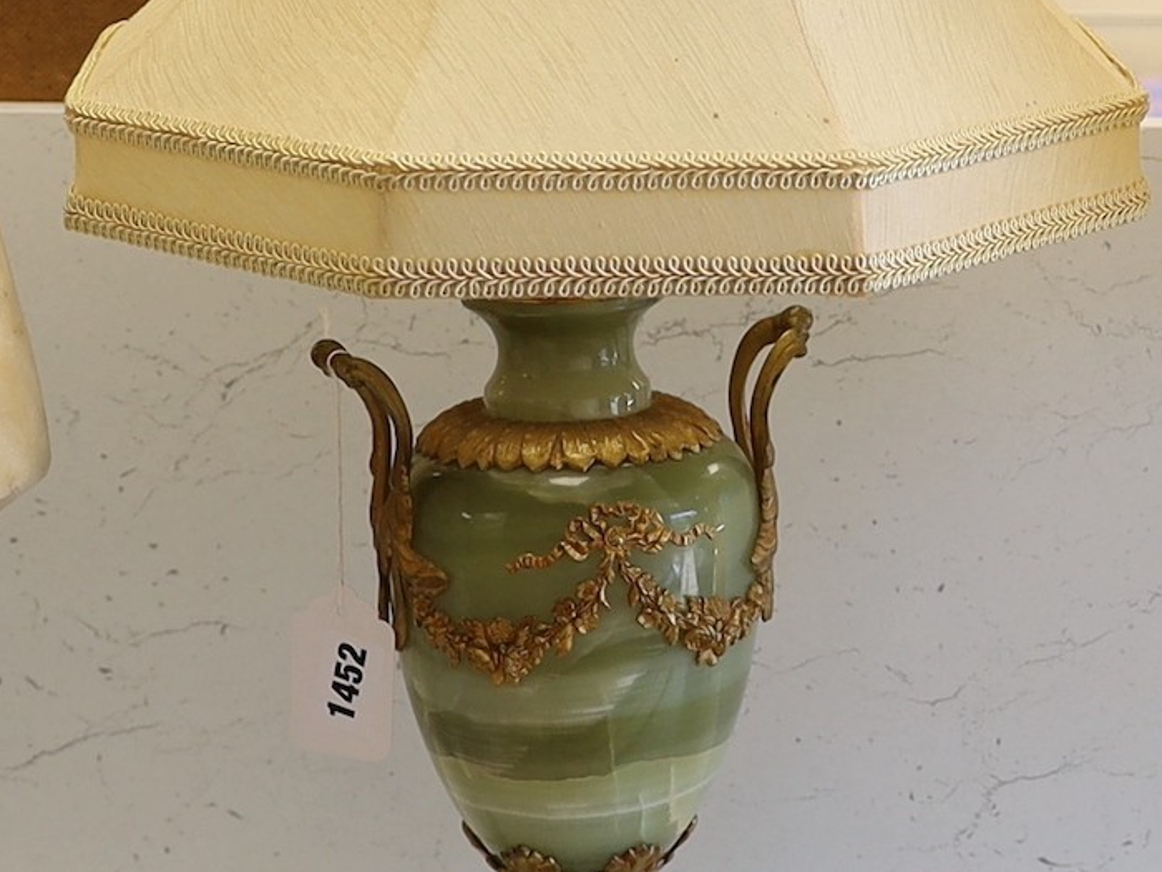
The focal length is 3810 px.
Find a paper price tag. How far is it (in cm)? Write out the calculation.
Pixel: (342, 680)
Edges: (334, 590), (347, 761)
Span in the image = sqrt((347 - 334)^2 + (761 - 590)^2) = 171 px
True span ≈ 5.8 cm
Depth = focal length * true span / span in the image = 3810 * 5.8 / 171 = 129.2 cm
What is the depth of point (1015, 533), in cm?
133.3
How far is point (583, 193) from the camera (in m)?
1.040
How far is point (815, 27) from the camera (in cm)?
107.3
